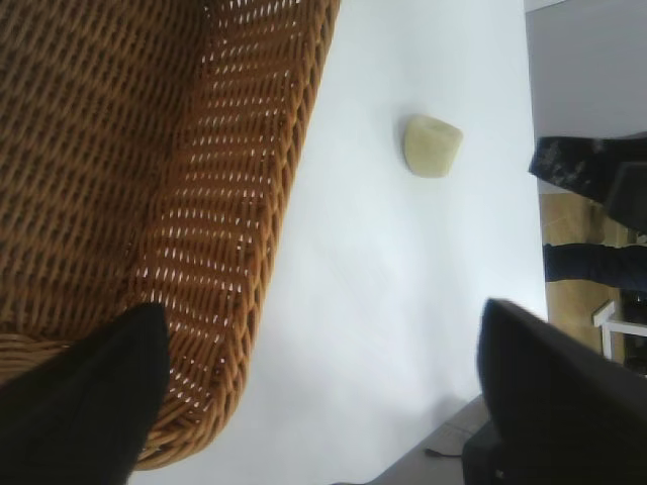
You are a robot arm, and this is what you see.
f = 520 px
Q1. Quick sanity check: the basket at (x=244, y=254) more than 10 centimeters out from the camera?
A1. yes

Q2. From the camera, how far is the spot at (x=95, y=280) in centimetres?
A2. Approximately 26.8 centimeters.

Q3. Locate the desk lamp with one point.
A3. This photo doesn't show any desk lamp.

